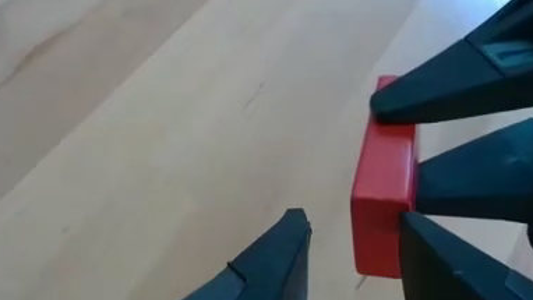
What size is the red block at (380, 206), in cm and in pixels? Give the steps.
Actual size: about 4.4 cm
Endpoints: (368, 275), (395, 125)
Size in pixels = sqrt((395 - 368)^2 + (275 - 125)^2) = 152 px
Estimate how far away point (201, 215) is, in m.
0.320
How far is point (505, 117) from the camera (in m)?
0.513
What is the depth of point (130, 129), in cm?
30.7
